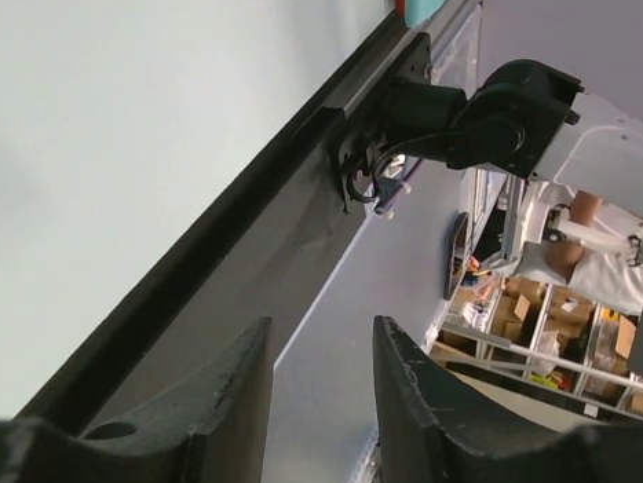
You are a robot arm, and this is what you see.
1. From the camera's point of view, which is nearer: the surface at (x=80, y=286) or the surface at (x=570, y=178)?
The surface at (x=80, y=286)
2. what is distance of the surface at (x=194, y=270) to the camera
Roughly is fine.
305 mm
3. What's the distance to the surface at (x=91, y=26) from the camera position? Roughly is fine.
209 mm
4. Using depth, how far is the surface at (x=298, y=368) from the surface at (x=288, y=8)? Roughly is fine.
274 mm
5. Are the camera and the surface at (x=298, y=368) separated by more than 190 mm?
Yes
